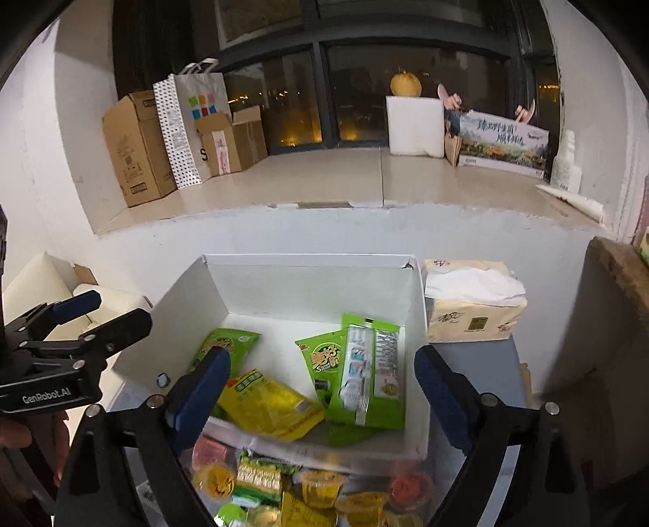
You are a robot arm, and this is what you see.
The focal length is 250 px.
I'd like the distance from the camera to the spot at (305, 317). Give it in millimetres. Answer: Somewhere near 354 mm.
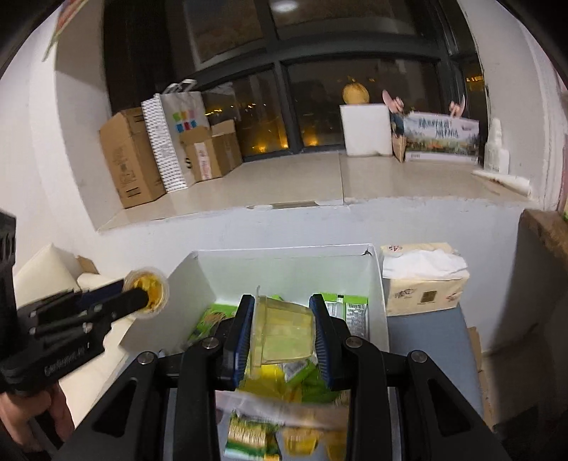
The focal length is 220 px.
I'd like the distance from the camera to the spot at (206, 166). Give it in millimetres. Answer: Somewhere near 752 mm.
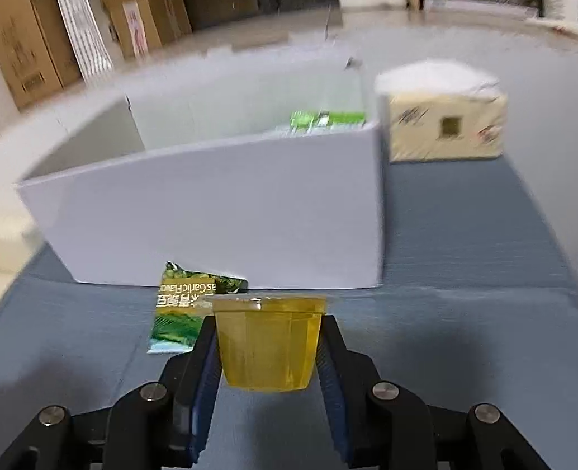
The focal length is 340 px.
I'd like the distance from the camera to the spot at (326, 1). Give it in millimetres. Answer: Somewhere near 833 mm.
